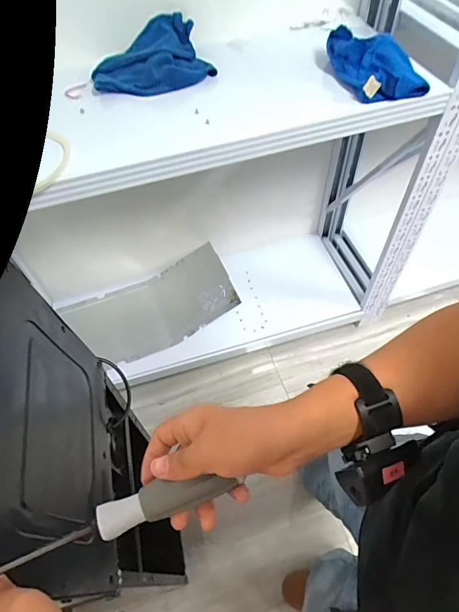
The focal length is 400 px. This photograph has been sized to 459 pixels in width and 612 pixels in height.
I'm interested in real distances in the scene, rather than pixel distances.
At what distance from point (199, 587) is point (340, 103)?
127.9 cm

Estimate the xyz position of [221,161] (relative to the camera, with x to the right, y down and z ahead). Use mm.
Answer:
(-16, -278, 759)

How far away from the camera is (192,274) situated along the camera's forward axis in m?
1.47

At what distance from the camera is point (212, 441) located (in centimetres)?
27.7

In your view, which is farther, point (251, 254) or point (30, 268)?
point (251, 254)

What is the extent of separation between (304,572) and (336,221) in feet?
3.90

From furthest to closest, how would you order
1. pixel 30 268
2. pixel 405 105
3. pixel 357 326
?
pixel 357 326 → pixel 30 268 → pixel 405 105

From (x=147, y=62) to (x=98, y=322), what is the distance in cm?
81.1

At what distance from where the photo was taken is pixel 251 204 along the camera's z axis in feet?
4.44

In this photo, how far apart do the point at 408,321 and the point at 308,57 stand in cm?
101.8

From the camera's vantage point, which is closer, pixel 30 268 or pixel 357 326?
pixel 30 268

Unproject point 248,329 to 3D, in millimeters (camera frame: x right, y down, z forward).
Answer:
(67, 85, 1393)

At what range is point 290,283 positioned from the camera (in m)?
1.52

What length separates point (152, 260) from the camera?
146.7cm

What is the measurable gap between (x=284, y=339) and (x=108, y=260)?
69.3 cm

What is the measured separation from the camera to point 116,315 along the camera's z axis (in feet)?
4.45

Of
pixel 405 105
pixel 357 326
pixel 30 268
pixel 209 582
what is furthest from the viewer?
pixel 357 326

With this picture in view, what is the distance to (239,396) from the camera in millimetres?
1381

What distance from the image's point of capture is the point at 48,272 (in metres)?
1.36

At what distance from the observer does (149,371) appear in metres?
1.36

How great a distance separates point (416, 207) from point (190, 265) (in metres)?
0.78

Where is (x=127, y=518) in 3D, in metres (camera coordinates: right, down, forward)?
(-0.075, 0.157, 0.294)
